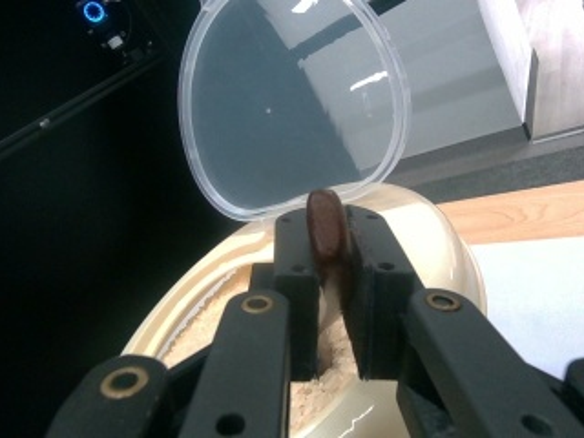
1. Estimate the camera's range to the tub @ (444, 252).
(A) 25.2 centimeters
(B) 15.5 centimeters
B
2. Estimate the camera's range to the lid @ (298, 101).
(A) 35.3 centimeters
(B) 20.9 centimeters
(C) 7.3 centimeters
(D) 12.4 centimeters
B
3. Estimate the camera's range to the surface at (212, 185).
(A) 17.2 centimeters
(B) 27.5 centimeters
B
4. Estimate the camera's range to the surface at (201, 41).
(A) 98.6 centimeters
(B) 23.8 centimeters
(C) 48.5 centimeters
B
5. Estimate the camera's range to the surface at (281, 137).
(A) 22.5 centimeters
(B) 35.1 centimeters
A
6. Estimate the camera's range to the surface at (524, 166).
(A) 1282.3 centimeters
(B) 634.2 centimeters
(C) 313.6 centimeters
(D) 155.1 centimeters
D
